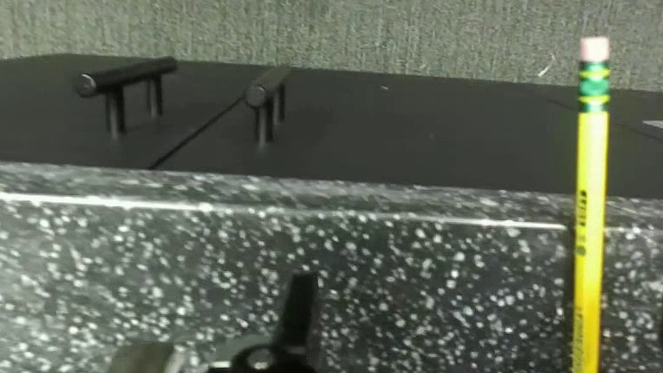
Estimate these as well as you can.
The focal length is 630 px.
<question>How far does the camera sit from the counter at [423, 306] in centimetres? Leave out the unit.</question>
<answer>19.0</answer>
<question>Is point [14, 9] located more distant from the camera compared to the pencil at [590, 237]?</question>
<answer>Yes</answer>
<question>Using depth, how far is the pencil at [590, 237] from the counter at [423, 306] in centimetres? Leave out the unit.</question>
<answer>5.3</answer>
